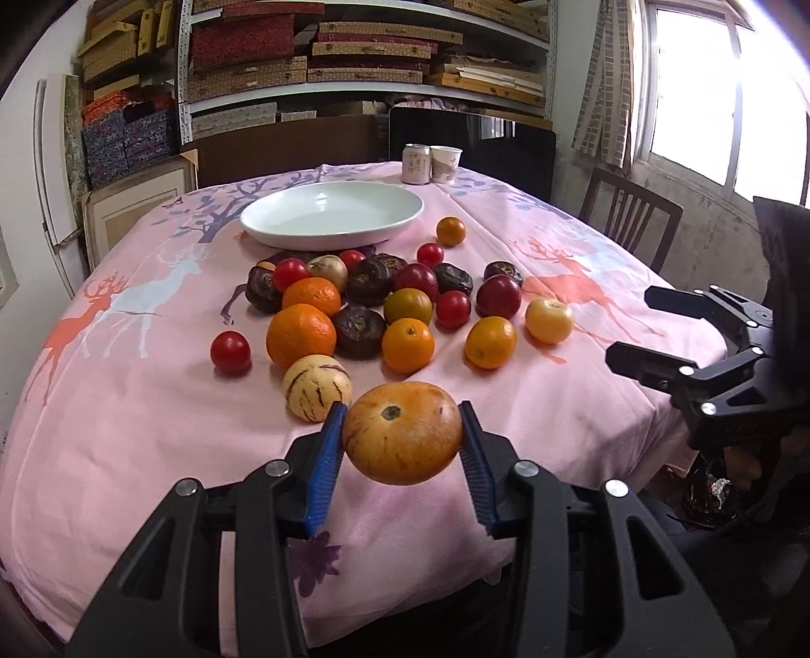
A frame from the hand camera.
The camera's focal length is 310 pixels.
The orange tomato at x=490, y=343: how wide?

3.3 centimeters

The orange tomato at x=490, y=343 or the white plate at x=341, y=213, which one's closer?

The orange tomato

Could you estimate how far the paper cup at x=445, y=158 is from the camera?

60.5 centimeters

